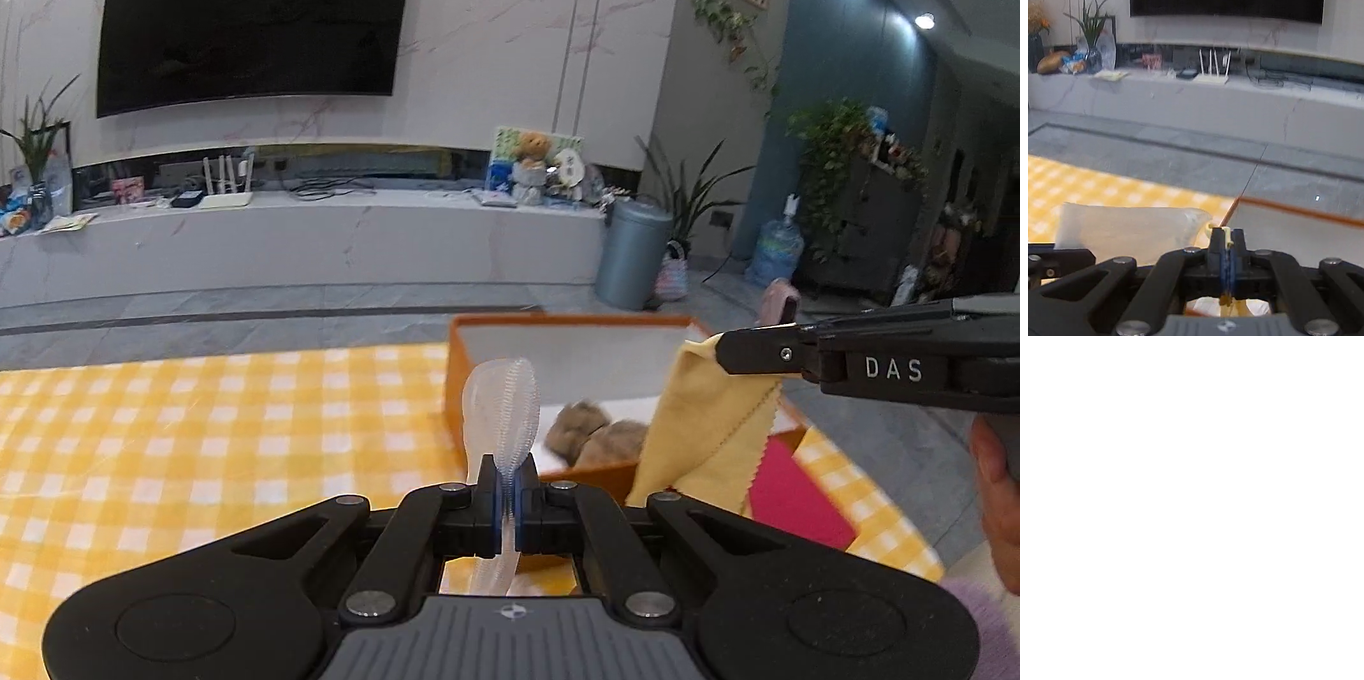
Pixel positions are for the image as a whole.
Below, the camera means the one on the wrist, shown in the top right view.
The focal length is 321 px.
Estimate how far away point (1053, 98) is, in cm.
222.6
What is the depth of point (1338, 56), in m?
1.747
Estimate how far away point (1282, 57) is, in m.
1.864
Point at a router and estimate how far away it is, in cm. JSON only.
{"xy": [1211, 69], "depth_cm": 195.5}
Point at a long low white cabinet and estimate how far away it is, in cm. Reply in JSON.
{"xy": [1242, 111], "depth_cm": 181.1}
